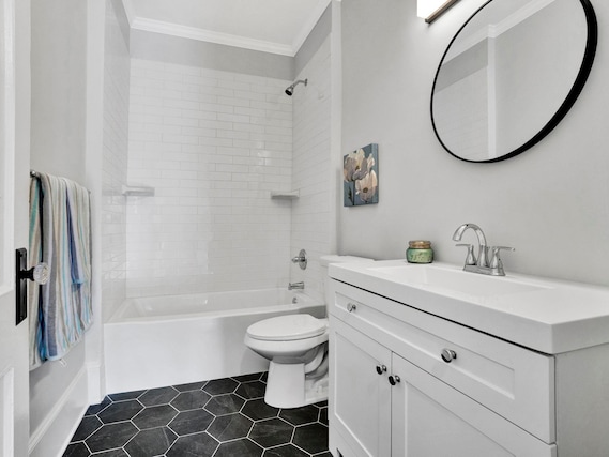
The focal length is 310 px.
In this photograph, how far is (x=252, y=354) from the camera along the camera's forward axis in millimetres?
2287

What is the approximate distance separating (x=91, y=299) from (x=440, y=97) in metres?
2.23

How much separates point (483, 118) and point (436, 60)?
445 millimetres

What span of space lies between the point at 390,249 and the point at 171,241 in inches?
78.6

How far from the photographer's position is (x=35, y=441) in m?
1.22

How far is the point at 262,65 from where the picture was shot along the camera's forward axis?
3.13 metres

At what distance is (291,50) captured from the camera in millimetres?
3171

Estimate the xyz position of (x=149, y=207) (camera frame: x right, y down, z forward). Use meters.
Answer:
(-1.41, -0.19, 2.78)

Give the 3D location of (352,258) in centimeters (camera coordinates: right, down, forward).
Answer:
(31, 20, 206)

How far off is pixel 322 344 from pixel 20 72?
6.02 feet

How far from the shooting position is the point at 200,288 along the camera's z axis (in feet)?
9.69

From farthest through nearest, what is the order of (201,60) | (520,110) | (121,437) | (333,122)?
(201,60) → (333,122) → (121,437) → (520,110)

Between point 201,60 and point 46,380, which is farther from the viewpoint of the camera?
point 201,60

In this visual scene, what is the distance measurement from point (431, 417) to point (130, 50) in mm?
3353

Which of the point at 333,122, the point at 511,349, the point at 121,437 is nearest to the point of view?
the point at 511,349

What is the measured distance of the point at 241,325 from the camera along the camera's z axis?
225 cm

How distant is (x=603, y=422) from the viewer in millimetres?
670

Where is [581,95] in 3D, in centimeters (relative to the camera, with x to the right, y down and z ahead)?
(85, -41, 100)

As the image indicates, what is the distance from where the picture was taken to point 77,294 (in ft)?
5.02

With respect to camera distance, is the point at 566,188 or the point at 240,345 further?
the point at 240,345

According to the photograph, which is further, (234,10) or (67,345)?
(234,10)

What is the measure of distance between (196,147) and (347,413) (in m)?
2.54

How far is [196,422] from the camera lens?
1.71m
